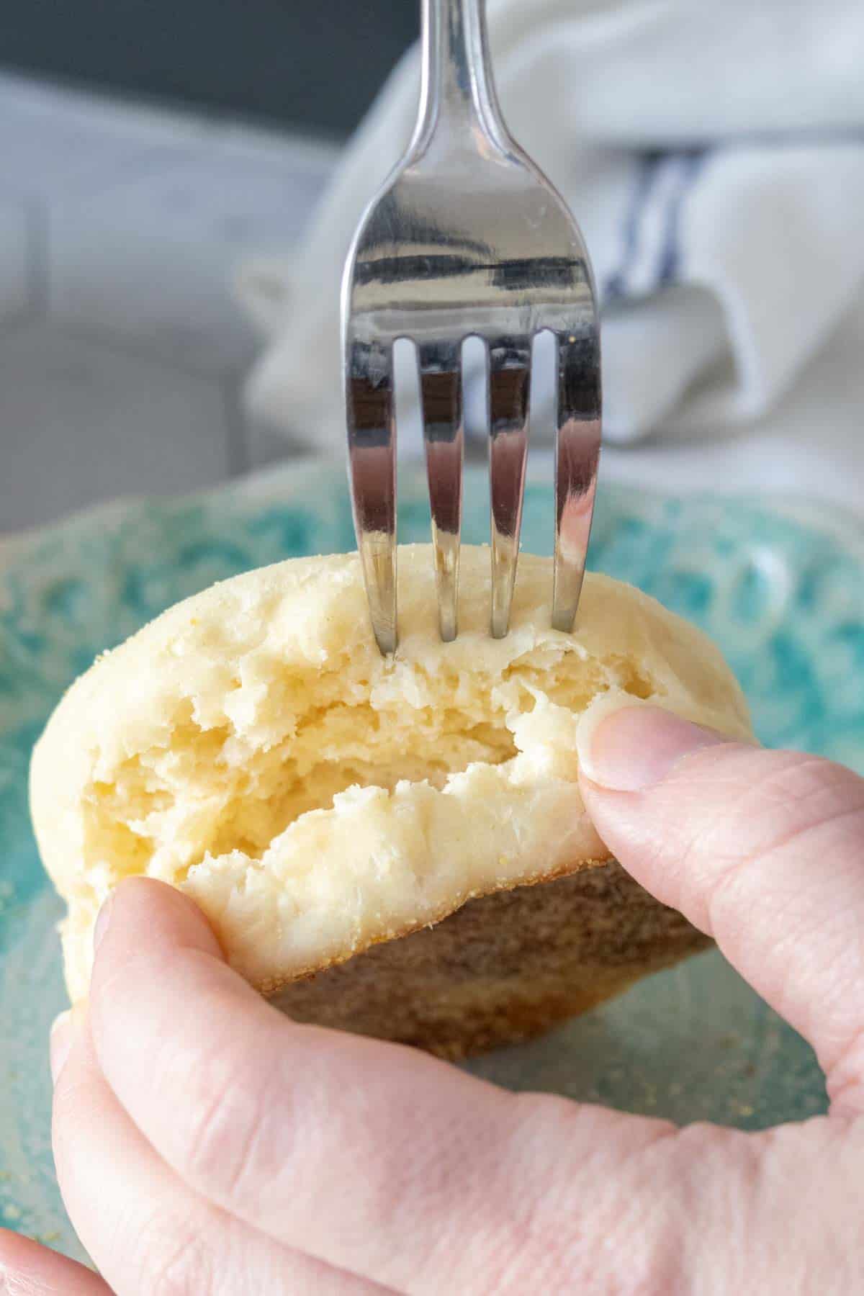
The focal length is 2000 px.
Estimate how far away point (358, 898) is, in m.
0.22
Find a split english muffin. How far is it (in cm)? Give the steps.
Position in the image: (374, 795)
Edges: (32, 774), (747, 738)
Apparent span = sqrt((747 - 32)^2 + (774 - 738)^2) = 716 px
True span: about 8.2 cm
Depth = focal length * true span / apparent span = 2000 * 8.2 / 716 = 22.9 cm
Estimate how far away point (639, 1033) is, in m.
0.28
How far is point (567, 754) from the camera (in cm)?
22.4
